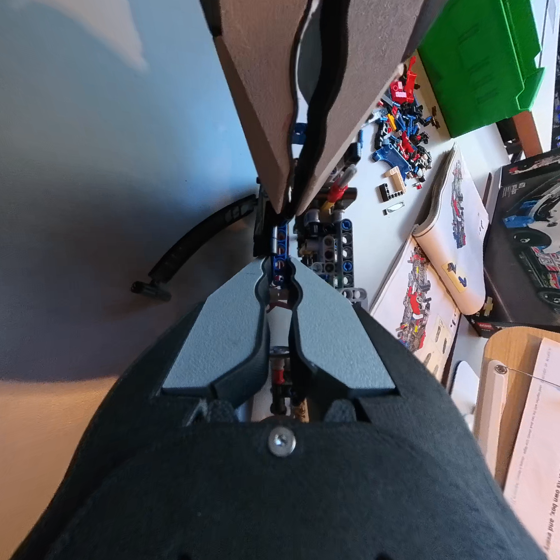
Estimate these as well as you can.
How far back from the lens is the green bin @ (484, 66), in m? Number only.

0.354

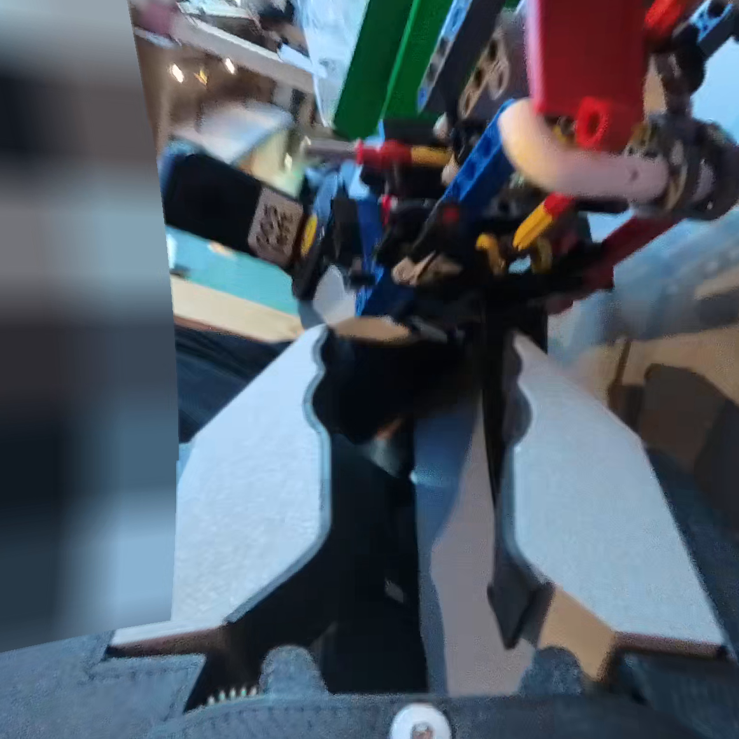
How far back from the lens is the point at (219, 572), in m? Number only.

0.071

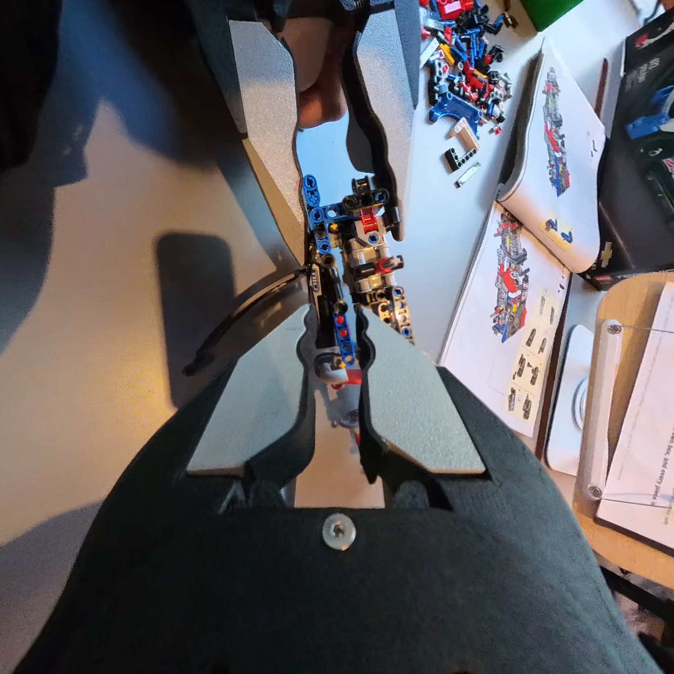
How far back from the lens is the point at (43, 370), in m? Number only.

0.168

